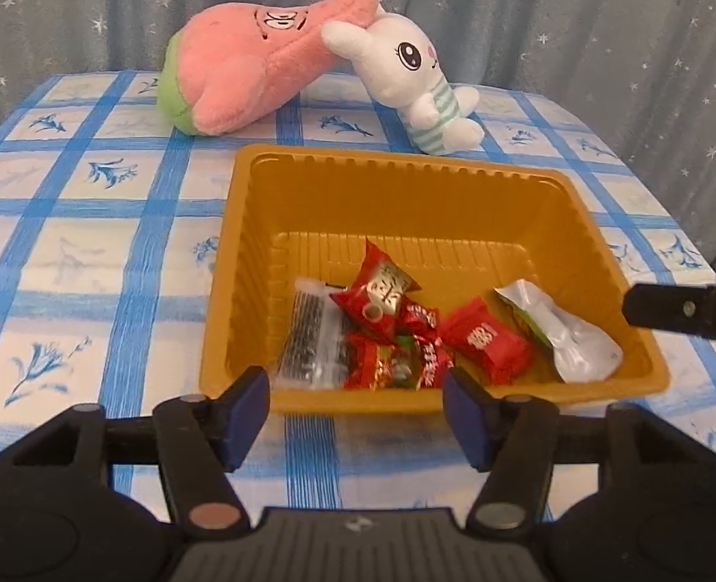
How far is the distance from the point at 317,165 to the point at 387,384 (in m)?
0.170

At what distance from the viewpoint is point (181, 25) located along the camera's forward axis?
0.596m

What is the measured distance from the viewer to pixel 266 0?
2.085ft

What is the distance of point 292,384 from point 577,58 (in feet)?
2.513

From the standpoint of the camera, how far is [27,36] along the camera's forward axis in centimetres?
53.5

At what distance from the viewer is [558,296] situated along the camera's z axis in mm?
360

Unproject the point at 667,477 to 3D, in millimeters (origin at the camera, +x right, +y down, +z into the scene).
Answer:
(49, 31, 62)

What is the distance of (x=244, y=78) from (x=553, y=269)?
1.025 ft

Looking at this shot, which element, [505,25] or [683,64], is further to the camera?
[683,64]

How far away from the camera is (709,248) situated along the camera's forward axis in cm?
102.7

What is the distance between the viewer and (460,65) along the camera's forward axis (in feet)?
2.196

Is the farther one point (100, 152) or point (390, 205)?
point (100, 152)

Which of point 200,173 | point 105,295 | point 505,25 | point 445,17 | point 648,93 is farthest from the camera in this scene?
point 648,93

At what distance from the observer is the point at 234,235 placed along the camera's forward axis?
0.923 ft

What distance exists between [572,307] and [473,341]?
3.75 inches

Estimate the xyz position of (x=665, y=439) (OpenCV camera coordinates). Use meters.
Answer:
(0.058, 0.029, 0.077)

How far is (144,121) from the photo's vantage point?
480 millimetres

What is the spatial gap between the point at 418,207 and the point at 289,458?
217mm

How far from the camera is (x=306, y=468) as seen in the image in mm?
257

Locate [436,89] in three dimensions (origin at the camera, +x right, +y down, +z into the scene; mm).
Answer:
(78, -200, 452)

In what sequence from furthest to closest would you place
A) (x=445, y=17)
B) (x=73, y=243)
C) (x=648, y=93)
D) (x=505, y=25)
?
(x=648, y=93) → (x=505, y=25) → (x=445, y=17) → (x=73, y=243)

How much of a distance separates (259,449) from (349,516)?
0.699 ft
